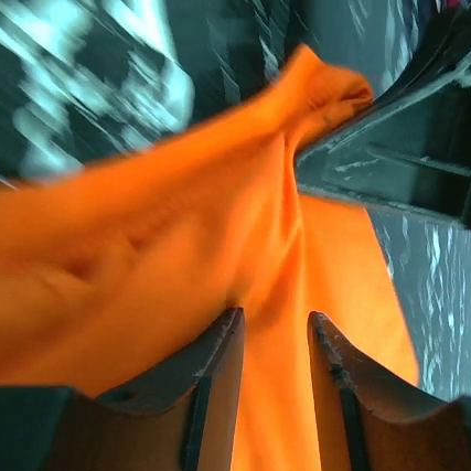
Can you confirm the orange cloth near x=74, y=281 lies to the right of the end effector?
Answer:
no
